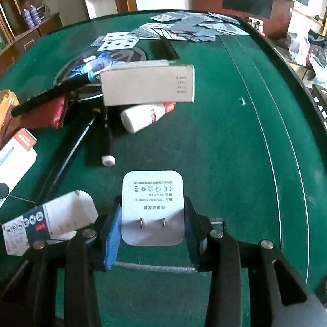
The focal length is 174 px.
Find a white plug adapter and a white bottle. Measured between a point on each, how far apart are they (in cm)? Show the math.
White plug adapter: at (153, 204), depth ≈ 10.6 cm
White bottle: at (146, 115), depth ≈ 18.7 cm
Offset across the image ≈ 7.5 cm
Depth offset = 18.7 − 10.6 = 8.1 cm
Straight-line distance = √(offset across the image² + depth offset²) = √(7.5² + 8.1²) = 11.0 cm
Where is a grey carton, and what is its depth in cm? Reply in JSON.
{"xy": [149, 84], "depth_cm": 17.3}
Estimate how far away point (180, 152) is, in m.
0.189
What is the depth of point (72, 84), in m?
0.182
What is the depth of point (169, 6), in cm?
112.9
